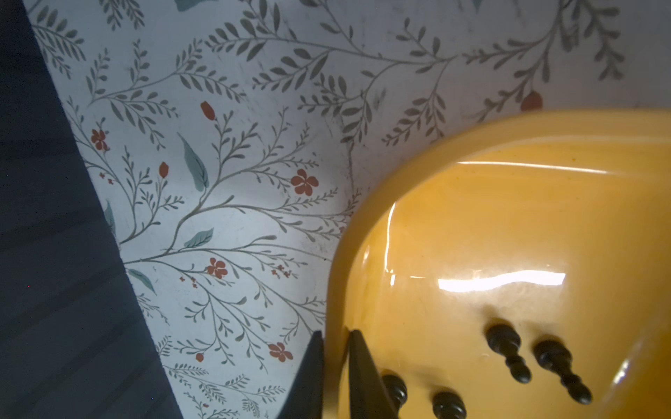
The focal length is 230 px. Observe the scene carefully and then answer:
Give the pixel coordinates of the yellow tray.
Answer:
(362, 217)

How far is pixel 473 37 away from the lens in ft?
0.310

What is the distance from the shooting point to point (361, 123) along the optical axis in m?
0.114

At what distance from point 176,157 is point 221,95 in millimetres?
48

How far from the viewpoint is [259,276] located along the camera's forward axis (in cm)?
15.7

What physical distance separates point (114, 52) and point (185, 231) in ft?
0.333

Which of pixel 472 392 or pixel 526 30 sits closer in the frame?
pixel 526 30

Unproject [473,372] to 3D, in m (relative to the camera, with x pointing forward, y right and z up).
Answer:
(0.140, 0.082, -0.091)

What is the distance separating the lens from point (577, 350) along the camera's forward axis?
0.401 ft

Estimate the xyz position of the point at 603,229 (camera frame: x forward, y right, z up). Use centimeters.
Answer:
(10.2, 11.6, -0.8)

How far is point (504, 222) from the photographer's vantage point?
4.28 inches

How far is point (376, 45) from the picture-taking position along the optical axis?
0.102 metres

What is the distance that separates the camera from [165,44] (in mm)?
122

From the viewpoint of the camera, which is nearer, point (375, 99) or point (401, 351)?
point (375, 99)

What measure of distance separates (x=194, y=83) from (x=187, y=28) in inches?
0.92

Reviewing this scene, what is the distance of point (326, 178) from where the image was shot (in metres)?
0.126

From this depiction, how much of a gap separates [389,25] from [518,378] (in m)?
0.158

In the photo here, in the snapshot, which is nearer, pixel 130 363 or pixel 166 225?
pixel 166 225
